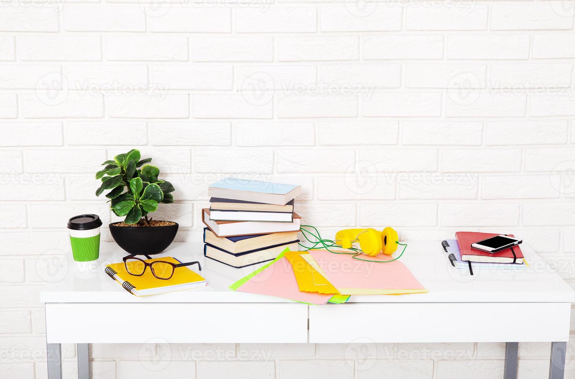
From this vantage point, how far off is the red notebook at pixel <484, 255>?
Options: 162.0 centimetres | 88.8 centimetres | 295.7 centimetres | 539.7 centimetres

162.0 centimetres

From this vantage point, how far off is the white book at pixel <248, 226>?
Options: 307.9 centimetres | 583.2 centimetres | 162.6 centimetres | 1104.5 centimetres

162.6 centimetres

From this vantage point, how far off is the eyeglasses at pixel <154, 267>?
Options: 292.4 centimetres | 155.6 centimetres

155.6 centimetres

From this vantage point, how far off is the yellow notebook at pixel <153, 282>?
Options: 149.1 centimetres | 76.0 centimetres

149.1 centimetres

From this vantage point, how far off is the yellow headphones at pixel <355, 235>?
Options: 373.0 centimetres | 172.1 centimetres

172.1 centimetres

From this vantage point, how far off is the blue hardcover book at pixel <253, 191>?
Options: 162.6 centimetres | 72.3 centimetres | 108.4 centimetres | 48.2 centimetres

162.6 centimetres

